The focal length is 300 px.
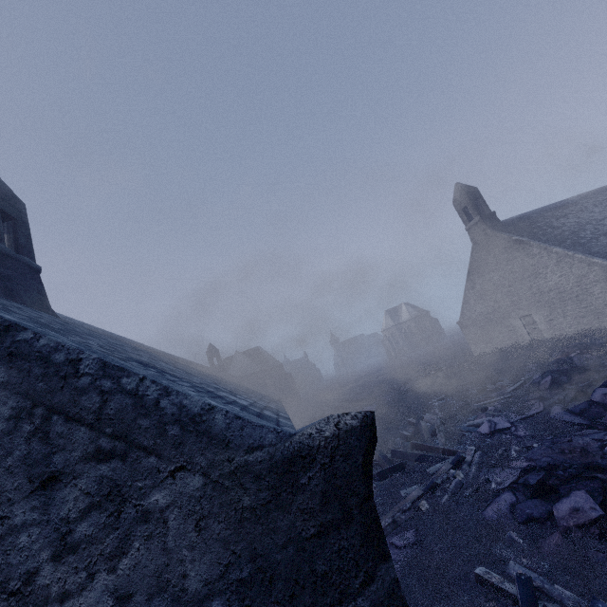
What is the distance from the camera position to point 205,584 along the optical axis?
1396mm

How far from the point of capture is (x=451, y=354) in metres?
35.8

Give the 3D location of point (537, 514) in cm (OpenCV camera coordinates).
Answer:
(354, 320, 460)

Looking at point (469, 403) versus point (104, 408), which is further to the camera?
point (469, 403)

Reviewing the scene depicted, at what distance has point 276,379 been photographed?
5112cm

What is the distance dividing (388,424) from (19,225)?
16.7 meters

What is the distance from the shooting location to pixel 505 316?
22.9m

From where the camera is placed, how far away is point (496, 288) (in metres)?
22.9

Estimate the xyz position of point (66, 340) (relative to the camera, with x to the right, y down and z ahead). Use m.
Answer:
(-1.46, 0.23, 1.87)

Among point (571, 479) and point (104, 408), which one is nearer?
point (104, 408)

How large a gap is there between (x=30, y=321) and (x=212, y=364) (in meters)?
39.8

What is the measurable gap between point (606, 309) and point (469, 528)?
58.3 feet

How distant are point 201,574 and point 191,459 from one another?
49 centimetres

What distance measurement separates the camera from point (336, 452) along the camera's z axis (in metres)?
1.56

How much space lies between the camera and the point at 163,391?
1.69 metres

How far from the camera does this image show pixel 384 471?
27.5ft

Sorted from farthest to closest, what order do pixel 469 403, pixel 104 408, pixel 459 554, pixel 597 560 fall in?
1. pixel 469 403
2. pixel 459 554
3. pixel 597 560
4. pixel 104 408

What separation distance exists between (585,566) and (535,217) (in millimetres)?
25442

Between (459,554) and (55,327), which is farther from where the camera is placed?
(55,327)

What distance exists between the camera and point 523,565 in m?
3.84

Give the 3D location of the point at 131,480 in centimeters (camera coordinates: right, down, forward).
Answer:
(-85, 87, 149)

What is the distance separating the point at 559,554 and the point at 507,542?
0.73 m

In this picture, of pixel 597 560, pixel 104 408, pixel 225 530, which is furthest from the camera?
pixel 597 560
